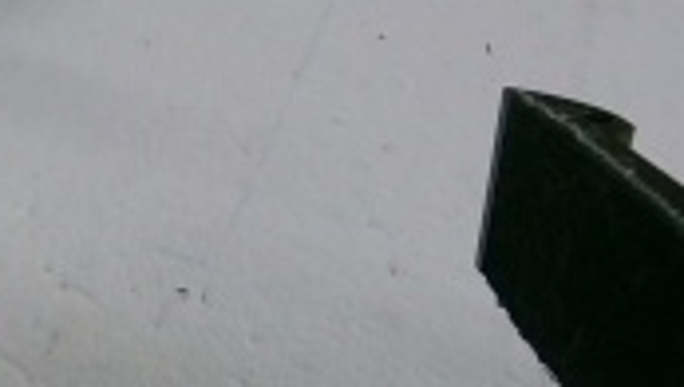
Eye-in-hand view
Is it pixel <57, 325> or pixel <519, 140> that's farther from the camera?
Answer:
Pixel <57, 325>
How much distance separates the camera from pixel <21, 132>?
Answer:
18 cm
Would you say pixel <108, 203> or pixel <642, 124> is farther from the camera?
Answer:
Pixel <642, 124>
Which one is less deep in the scene, pixel <128, 1> or pixel <432, 353>?
Answer:
Pixel <432, 353>
How long would a straight line from pixel <57, 325> to pixel <21, 132> be?
Answer:
5 cm
dist pixel <128, 1> to pixel <519, 140>?
Answer:
14 cm
